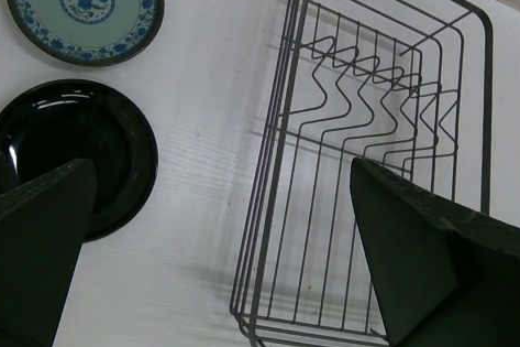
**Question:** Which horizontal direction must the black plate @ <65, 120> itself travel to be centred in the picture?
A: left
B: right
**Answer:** B

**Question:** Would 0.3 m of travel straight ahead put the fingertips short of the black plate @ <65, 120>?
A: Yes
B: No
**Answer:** B

